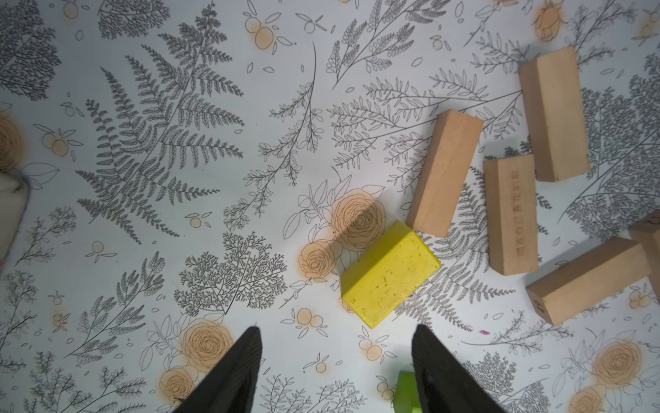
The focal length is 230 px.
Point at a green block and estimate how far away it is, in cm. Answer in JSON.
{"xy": [406, 398], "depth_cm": 16.9}
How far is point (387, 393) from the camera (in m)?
0.187
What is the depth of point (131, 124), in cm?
15.6
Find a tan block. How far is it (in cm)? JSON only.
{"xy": [457, 132], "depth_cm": 14.7}
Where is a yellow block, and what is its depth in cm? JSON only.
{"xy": [397, 264], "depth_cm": 14.3}
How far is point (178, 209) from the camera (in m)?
0.164
